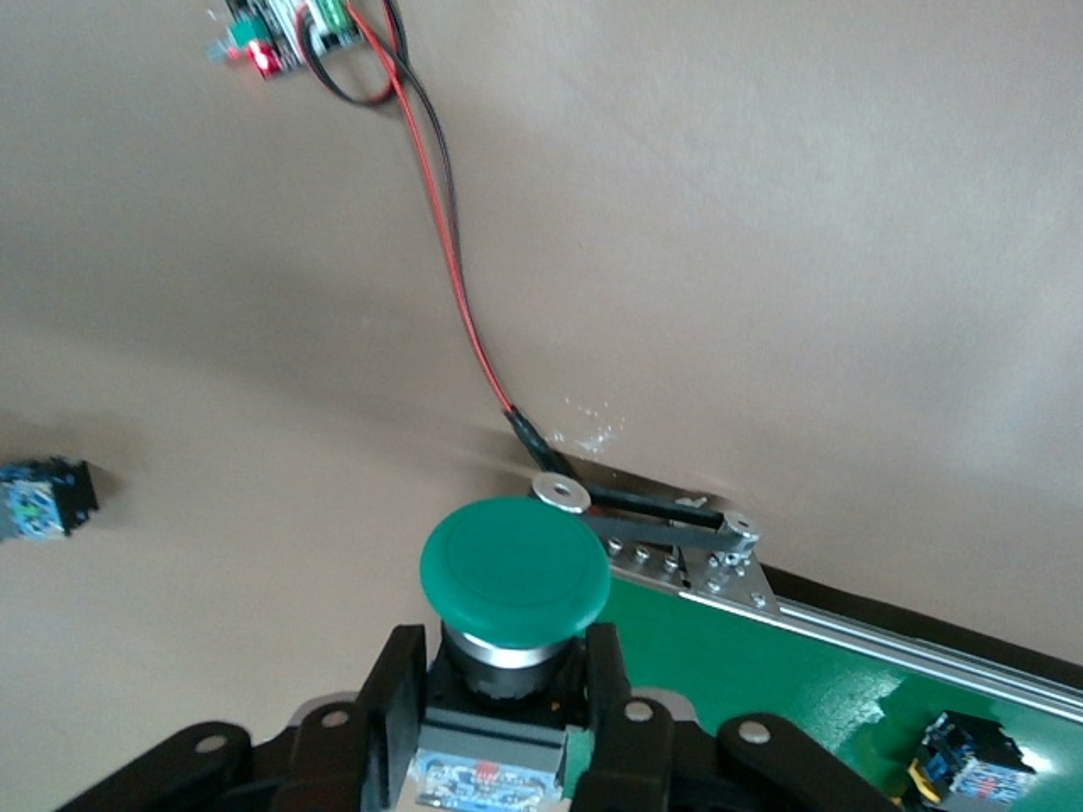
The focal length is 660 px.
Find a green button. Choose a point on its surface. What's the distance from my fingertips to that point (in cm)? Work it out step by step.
Where the fingertips would meet: pixel (506, 661), depth ≈ 16.4 cm
Green button: pixel (513, 567), depth ≈ 13.4 cm
Ahead = object depth - fingertip depth = 13.4 - 16.4 = -3.0 cm
Right of the fingertips ≈ 0.3 cm
Down from the fingertips ≈ -3.1 cm
Straight-line distance = √(ahead² + right² + down²) = √((-3.0)² + 0.3² + (-3.1)²) = 4.3 cm
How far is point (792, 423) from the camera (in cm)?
34.6
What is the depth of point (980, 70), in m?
0.279
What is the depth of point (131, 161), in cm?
29.6
